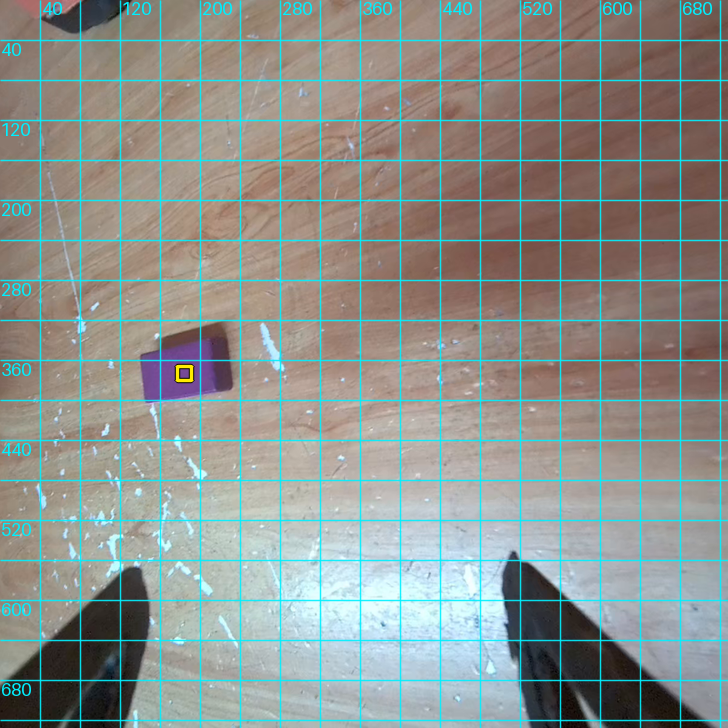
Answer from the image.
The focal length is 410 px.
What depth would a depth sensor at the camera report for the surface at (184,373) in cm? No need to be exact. 24 cm.
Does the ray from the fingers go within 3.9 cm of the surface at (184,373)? No.
